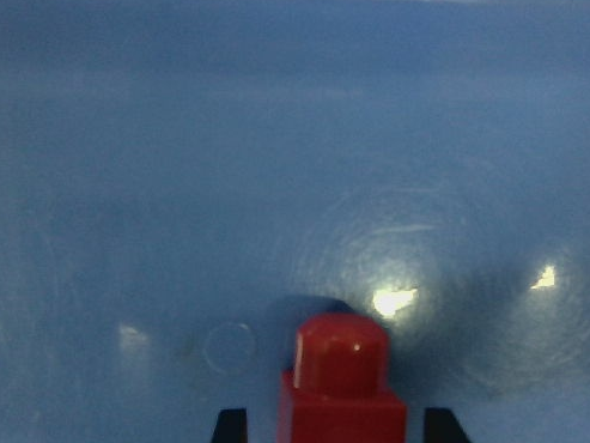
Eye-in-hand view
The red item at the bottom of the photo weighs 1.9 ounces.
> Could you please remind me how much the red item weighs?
1.9 ounces
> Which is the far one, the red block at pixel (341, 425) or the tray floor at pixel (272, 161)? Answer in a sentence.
The tray floor sits farther back.
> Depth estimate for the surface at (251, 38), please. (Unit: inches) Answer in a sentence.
The camera is 6.9in from the surface at (251, 38).
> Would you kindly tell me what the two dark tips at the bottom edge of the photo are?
They appear to be the tips of the gripper's fingers.
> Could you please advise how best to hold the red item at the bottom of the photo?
It is best held gently by the flat sides of its lower part, as the rounded top could slip.
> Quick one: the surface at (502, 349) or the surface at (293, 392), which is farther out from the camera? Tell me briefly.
The surface at (502, 349), by depth.
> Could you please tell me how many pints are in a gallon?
There are 8 pints in a gallon.
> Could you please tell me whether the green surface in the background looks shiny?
The surface is actually blue rather than green, and it does look shiny, with bright reflections.
